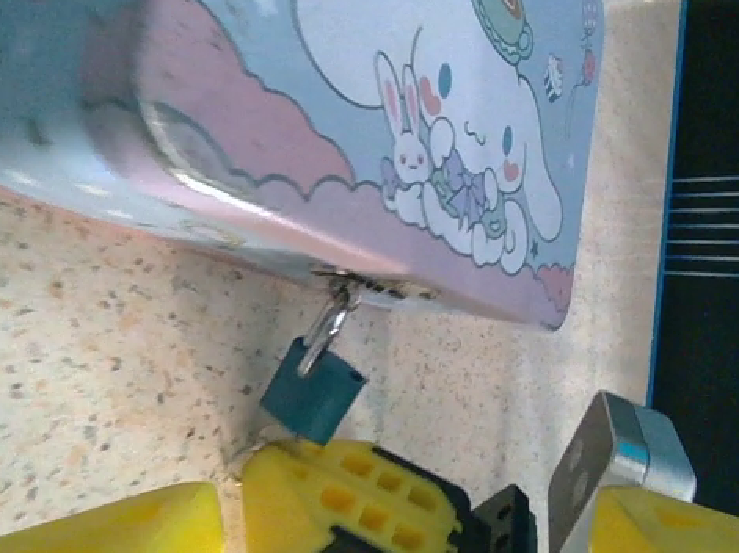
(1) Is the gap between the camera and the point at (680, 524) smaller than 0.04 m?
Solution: No.
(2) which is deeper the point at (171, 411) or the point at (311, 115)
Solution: The point at (171, 411).
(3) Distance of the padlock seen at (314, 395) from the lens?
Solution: 0.177 m.
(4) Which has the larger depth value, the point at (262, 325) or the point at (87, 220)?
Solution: The point at (262, 325).
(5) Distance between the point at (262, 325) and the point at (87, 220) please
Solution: 0.066 m.
